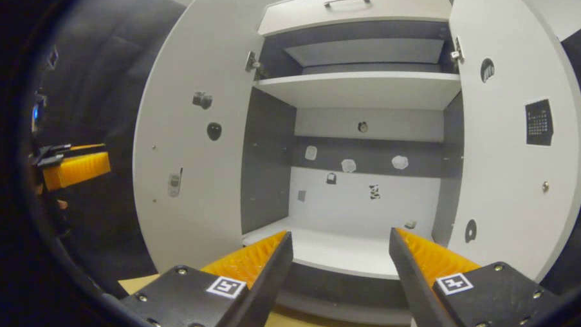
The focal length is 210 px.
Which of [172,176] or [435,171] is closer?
[172,176]

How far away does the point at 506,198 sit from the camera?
0.367 feet

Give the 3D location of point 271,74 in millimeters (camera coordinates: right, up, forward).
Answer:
(-64, 280, 534)

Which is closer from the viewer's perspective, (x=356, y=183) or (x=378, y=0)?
(x=378, y=0)

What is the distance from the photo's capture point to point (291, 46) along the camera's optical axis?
50.4cm

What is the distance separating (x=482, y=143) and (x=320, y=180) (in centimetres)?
50.2

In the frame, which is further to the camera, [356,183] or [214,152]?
[356,183]

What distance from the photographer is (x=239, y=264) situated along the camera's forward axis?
0.351 ft

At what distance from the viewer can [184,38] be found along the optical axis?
294 millimetres

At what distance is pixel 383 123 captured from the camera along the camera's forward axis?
55.1 centimetres

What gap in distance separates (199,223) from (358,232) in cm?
45.8

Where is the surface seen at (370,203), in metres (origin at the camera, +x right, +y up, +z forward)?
(0.234, -0.139, 0.574)

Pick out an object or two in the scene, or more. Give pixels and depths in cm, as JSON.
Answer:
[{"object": "shoe cabinet", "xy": [350, 103], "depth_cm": 53.8}]

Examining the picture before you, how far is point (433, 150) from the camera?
0.478m

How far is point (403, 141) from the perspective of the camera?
0.523 metres

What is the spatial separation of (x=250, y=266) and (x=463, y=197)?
1.049 feet

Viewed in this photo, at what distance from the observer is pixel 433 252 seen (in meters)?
0.093

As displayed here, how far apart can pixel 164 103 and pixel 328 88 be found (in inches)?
13.87
